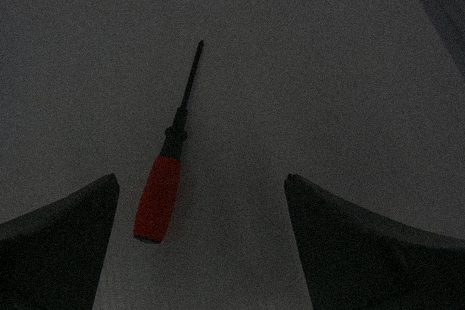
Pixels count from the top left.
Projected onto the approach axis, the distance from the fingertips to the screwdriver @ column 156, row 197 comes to thirteen millimetres.
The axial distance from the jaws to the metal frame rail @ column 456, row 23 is one hundred fifty-six millimetres.
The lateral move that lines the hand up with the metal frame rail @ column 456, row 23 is two hundred fourteen millimetres to the right.
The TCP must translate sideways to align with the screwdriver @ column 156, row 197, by twenty-nine millimetres to the left.
